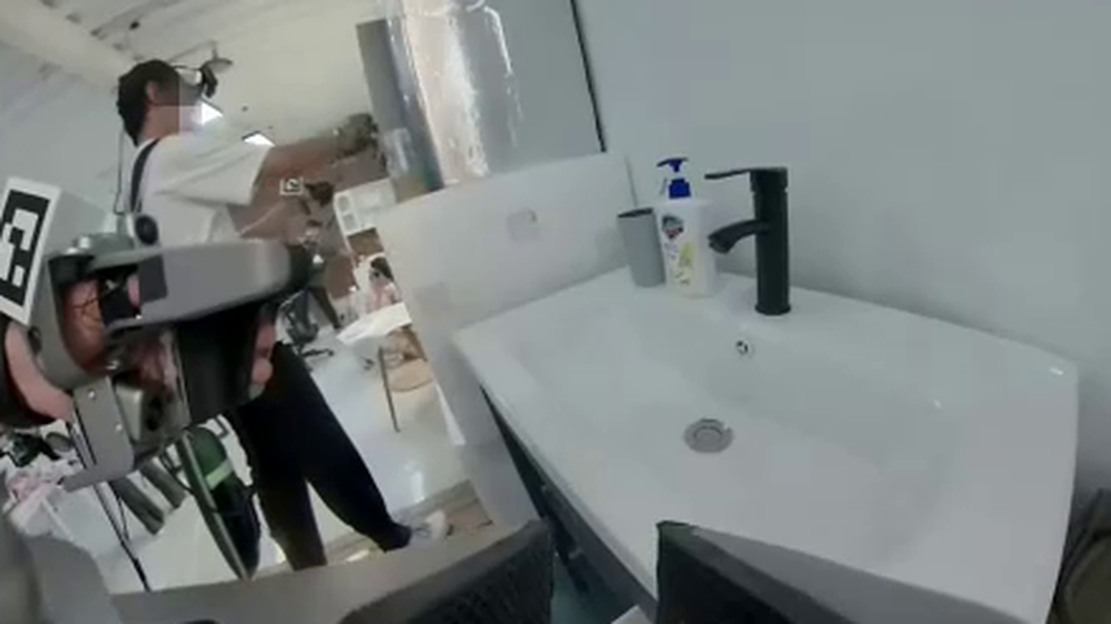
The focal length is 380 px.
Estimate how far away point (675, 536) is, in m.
0.094
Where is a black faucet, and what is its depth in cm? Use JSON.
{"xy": [768, 183], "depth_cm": 40.5}
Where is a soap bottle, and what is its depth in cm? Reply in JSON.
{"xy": [685, 218], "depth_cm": 51.6}
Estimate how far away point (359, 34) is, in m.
0.815
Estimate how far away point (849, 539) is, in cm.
28.3
